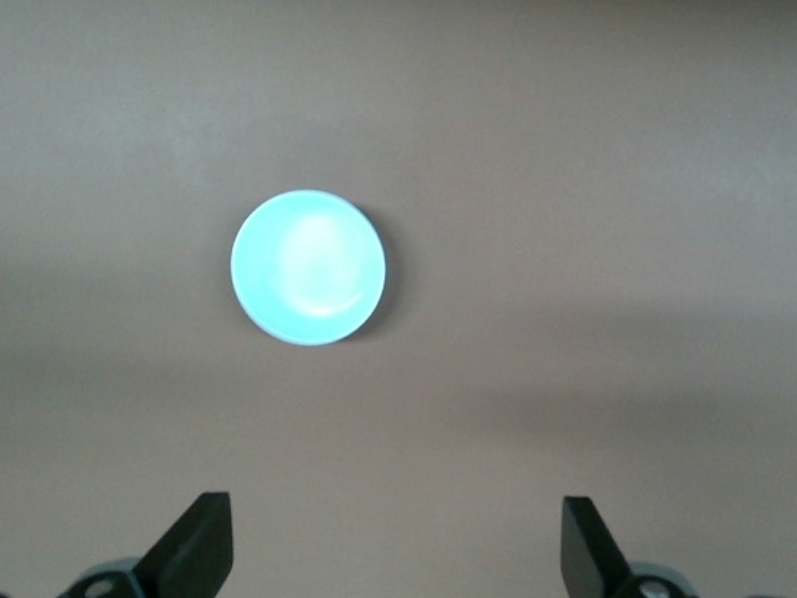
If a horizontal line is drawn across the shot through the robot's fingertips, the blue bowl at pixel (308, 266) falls above it.
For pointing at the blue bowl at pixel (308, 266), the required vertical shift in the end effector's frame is up.
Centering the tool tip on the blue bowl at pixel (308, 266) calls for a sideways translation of 9.7 centimeters to the left.
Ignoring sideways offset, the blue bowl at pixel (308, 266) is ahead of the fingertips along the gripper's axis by 32.0 centimeters.
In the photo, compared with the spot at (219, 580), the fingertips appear higher.
